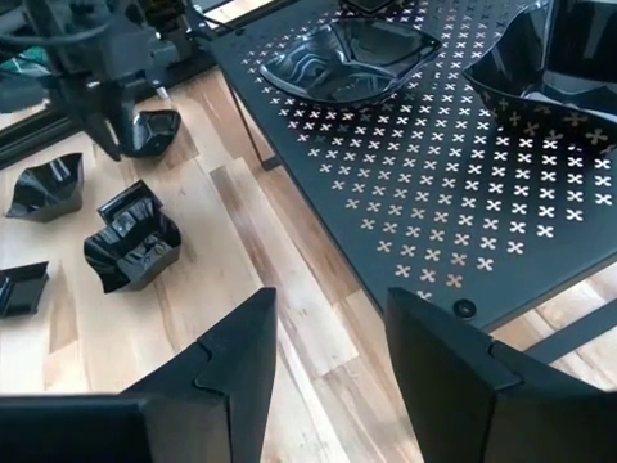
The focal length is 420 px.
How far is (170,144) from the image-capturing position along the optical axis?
53.8 cm

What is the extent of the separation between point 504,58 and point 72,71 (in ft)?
1.115

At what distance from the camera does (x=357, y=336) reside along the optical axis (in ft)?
1.108

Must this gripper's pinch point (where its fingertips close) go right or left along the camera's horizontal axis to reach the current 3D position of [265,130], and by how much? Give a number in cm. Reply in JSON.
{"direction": "left", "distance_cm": 3.6}

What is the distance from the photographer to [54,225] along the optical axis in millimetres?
495

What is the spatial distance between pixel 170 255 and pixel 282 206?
0.123 metres

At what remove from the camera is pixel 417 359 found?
0.084 meters

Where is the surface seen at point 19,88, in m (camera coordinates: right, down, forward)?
(-0.234, -0.116, 0.327)

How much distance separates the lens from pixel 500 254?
0.613 feet

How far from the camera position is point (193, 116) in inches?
22.30

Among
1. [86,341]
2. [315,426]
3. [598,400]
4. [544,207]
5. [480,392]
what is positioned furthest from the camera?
[86,341]

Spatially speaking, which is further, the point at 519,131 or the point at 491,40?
the point at 491,40

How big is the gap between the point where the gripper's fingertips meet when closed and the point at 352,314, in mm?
248

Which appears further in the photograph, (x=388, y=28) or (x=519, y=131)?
(x=388, y=28)

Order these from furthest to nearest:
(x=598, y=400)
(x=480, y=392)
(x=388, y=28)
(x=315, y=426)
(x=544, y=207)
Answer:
(x=315, y=426)
(x=388, y=28)
(x=544, y=207)
(x=480, y=392)
(x=598, y=400)

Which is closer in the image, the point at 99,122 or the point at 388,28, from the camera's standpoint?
the point at 388,28

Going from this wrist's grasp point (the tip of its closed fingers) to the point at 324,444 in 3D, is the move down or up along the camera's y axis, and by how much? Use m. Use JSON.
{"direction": "down", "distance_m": 0.133}

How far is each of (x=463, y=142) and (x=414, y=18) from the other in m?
0.140

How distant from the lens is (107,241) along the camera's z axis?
41.9 centimetres

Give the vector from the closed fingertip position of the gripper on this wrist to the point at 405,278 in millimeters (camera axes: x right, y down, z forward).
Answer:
(36, 3, 80)

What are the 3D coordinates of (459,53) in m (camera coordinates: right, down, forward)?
(0.100, -0.119, 0.279)

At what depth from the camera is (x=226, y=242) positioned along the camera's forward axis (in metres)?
0.424

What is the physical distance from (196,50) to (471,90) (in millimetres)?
485

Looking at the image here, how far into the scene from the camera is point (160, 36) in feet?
1.921

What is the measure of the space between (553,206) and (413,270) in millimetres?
72

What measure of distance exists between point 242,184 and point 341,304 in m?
0.190

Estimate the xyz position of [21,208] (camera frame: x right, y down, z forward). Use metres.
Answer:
(-0.345, -0.027, 0.486)
